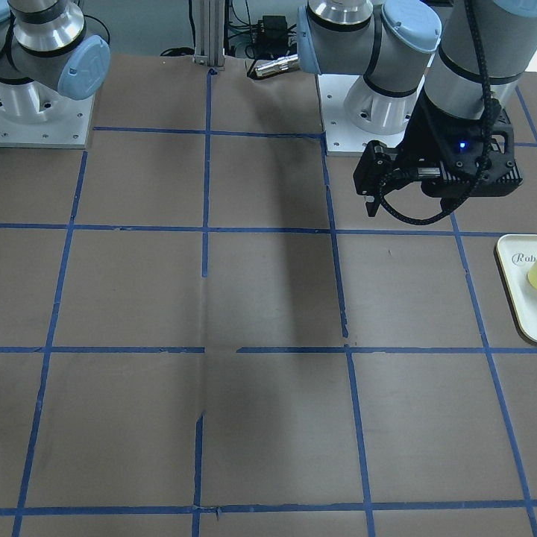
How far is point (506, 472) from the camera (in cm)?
77.5
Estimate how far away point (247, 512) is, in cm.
73.5
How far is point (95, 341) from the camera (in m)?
0.85
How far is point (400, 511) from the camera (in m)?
0.74
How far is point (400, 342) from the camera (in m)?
0.87
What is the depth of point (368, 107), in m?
1.07
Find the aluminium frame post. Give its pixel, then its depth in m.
(209, 15), 1.093 m
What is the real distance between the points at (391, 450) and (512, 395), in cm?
22.5
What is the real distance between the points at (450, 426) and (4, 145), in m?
0.97
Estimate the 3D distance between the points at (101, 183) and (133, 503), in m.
0.59
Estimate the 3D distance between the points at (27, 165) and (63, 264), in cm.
25.0
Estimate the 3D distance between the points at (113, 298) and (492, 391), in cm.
64.4
